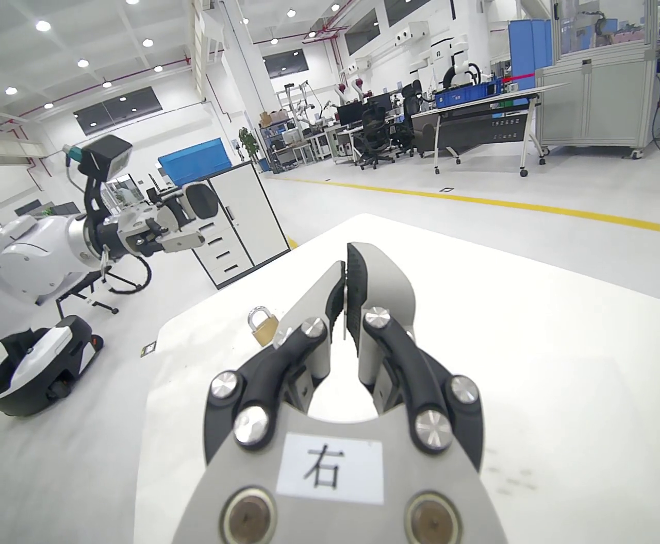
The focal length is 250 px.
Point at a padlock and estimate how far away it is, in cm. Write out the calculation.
Position in the image: (266, 329)
Opposite edges: (252, 333), (274, 315)
Size in the image = √((274 - 252)² + (333 - 315)²) = 28 px
Actual size ≈ 4.5 cm
Depth = focal length · actual size / size in the image = 250 · 4.5 / 28 = 40.2 cm
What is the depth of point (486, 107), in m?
2.37
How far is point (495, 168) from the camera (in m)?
2.51
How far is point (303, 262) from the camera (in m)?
0.59
